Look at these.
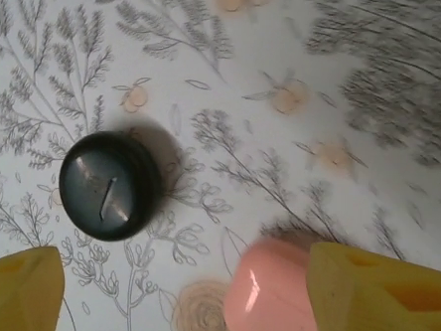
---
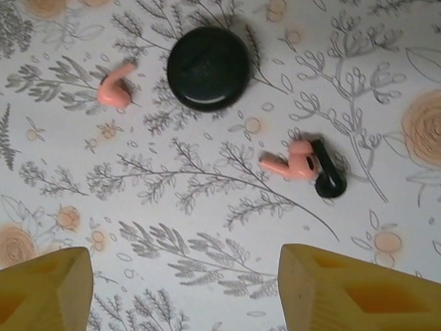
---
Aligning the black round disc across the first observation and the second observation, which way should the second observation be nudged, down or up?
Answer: down
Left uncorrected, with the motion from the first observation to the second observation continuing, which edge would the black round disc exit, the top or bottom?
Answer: top
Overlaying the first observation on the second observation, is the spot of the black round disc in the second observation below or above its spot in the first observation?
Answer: above
